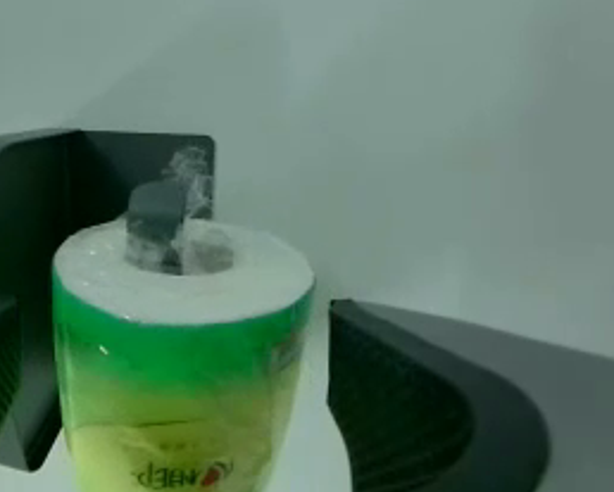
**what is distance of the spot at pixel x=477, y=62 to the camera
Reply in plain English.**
Close to 19.6 cm.

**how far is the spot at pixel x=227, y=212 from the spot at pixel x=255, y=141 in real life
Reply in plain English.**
I'd say 4.3 cm.

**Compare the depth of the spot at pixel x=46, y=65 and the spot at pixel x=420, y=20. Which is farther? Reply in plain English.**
the spot at pixel x=420, y=20

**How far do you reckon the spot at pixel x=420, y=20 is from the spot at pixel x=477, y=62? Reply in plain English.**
It comes to 4.3 cm.

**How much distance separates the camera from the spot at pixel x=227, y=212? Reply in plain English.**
Roughly 19.6 cm from the viewpoint.

